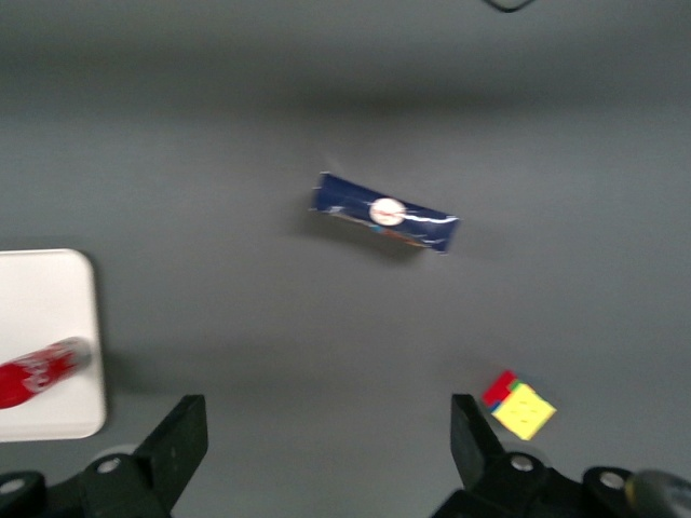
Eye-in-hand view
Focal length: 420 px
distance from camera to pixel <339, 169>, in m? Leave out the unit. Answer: 0.56
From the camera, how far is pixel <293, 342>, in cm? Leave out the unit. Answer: 58
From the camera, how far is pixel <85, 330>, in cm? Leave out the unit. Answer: 58
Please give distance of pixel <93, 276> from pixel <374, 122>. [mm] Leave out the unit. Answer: 443
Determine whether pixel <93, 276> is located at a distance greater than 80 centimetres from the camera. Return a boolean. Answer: false
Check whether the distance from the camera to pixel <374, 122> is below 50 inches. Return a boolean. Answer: true
